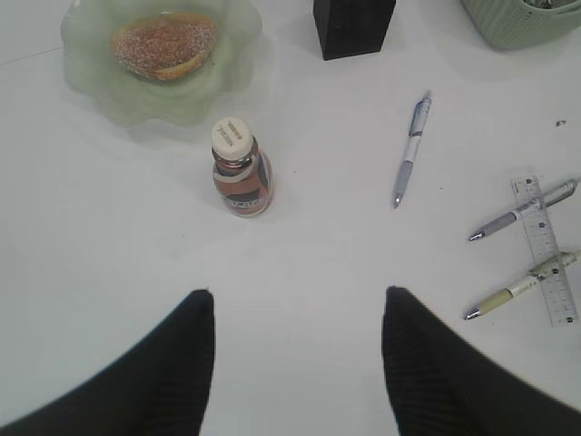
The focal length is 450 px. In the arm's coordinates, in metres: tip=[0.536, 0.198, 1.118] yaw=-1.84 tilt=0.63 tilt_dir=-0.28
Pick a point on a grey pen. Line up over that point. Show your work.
Grey pen: pixel (422, 108)
Going straight down, the gripper lands at: (289, 323)
Gap right in the picture ≈ 0.151 m
Gap up in the picture ≈ 0.243 m
Picture right, in the arm's axes = (cos(yaw), sin(yaw)) = (cos(-1.84), sin(-1.84)) = (-0.266, -0.964)
Picture up, in the arm's axes = (-sin(yaw), cos(yaw)) = (0.964, -0.266)
Move = gap right × picture right + gap up × picture up = 0.151 × (-0.266, -0.964) + 0.243 × (0.964, -0.266) = (0.194, -0.210) m
New position = tip + move = (0.536, 0.198) + (0.194, -0.210) = (0.730, -0.012) m
Distance to move = √(0.194² + (-0.210)²) = 0.286 m
Lined up to begin with (within 0.02 m)? 0.286 ≥ 0.02, so no
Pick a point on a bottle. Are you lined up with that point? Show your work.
Bottle: pixel (242, 172)
Going straight down, the gripper lands at: (289, 323)
Gap right in the picture ≈ -0.042 m
Gap up in the picture ≈ 0.122 m
Picture right, in the arm's axes = (cos(yaw), sin(yaw)) = (cos(-1.84), sin(-1.84)) = (-0.266, -0.964)
Picture up, in the arm's axes = (-sin(yaw), cos(yaw)) = (0.964, -0.266)
Move = gap right × picture right + gap up × picture up = -0.042 × (-0.266, -0.964) + 0.122 × (0.964, -0.266) = (0.129, 0.008) m
New position = tip + move = (0.536, 0.198) + (0.129, 0.008) = (0.665, 0.206) m
Distance to move = √(0.129² + 0.008²) = 0.129 m
Lined up (within 0.02 m)? 0.129 ≥ 0.02, so no
